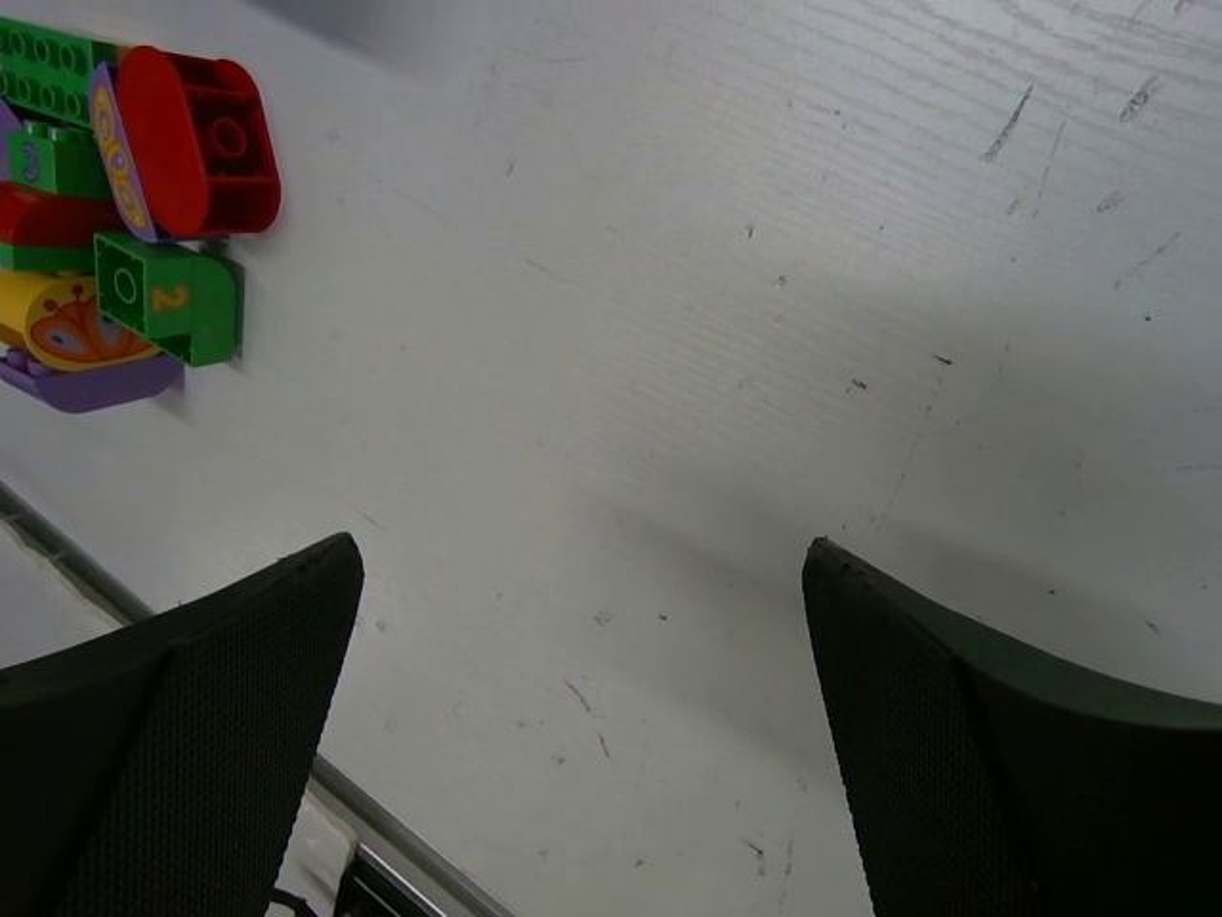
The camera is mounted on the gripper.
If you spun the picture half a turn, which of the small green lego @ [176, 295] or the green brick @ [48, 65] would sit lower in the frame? the green brick
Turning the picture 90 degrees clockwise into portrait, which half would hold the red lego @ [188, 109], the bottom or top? top
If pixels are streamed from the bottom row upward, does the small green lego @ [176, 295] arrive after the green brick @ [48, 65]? no
